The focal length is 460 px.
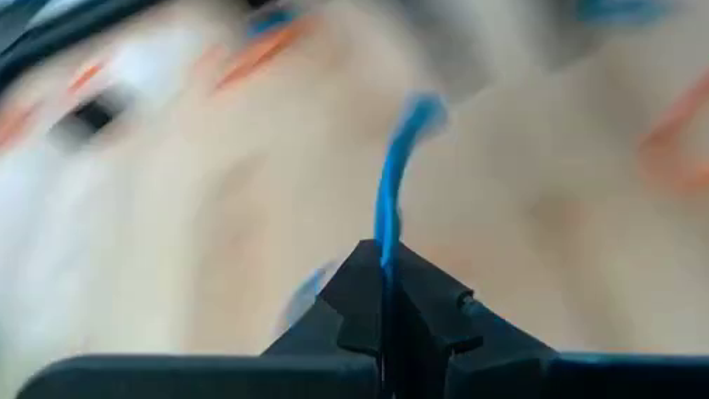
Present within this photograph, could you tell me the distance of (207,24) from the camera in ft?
1.398

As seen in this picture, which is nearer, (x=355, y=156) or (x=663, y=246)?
(x=663, y=246)

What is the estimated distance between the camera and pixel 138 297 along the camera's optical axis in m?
0.264

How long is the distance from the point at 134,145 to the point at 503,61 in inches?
11.10

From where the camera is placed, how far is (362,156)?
260 mm

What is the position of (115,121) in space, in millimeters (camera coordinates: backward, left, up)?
(-390, 210, 69)

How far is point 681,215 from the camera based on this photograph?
0.592ft

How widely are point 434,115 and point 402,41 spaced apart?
77mm

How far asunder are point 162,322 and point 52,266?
12.6cm

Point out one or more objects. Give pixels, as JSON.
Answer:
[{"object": "blue rubber band", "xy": [392, 191]}]

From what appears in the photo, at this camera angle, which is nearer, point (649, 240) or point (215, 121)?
point (649, 240)

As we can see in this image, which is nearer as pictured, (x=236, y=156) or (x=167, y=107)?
(x=236, y=156)

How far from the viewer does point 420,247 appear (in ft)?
0.705

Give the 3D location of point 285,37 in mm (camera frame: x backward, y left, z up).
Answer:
(-360, 55, 130)

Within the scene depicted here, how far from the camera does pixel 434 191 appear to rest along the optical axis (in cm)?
22.9

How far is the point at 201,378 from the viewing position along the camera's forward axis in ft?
0.114

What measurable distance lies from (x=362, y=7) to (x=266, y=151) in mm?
141

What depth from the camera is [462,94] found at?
258 mm
